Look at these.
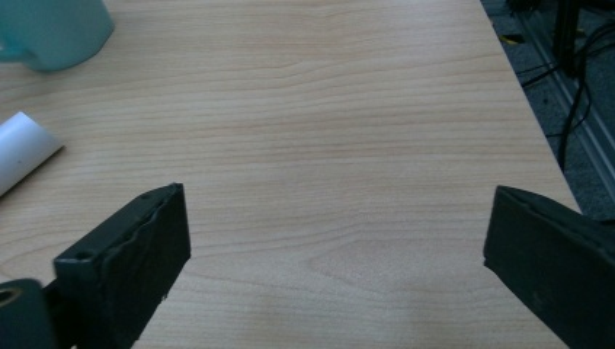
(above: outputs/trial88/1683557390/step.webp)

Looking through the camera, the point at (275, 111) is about 182mm away.
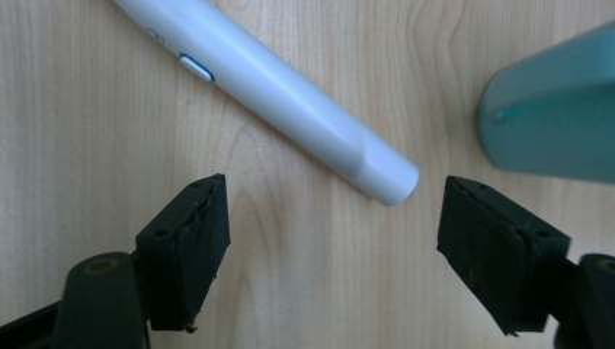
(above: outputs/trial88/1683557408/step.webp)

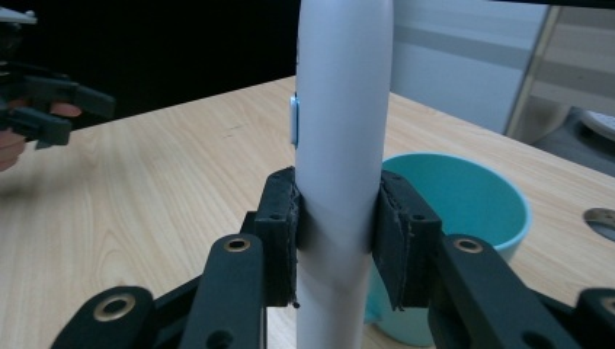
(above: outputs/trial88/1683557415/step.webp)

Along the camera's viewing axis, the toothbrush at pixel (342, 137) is 79mm out.
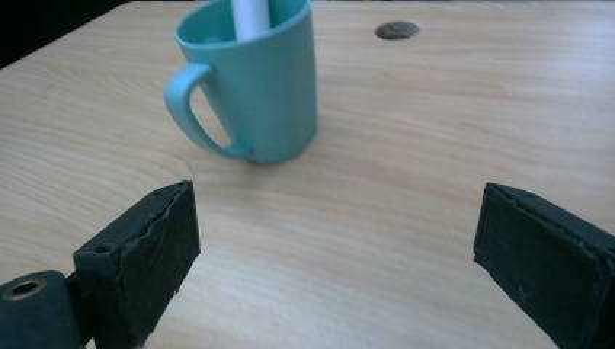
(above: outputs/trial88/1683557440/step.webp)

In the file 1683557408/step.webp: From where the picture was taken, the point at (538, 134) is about 153mm away.
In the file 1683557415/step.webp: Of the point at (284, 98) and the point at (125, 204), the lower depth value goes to the point at (125, 204).
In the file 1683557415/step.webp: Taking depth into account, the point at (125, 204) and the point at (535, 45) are 1362mm apart.
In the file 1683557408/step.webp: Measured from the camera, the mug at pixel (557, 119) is 144mm away.
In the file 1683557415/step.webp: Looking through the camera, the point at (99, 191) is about 358mm away.
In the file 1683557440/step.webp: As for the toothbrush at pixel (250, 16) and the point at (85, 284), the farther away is the toothbrush at pixel (250, 16).
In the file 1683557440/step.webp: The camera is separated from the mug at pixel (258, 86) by 191mm.
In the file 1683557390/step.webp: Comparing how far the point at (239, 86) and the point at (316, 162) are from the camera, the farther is the point at (239, 86).
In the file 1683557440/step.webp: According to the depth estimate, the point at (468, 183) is 205mm from the camera.
